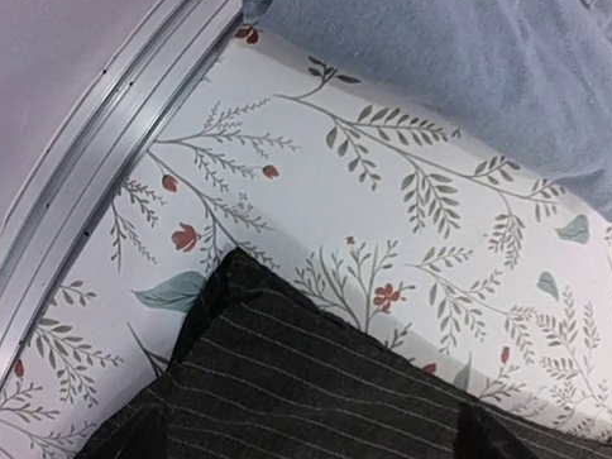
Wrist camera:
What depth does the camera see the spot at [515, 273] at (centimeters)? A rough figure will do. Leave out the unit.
22
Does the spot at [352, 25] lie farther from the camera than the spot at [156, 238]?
Nope.
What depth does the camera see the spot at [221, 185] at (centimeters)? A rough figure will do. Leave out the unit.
18
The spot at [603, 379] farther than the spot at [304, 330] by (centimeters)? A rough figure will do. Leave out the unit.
7
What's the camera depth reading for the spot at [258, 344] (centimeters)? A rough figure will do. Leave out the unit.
17
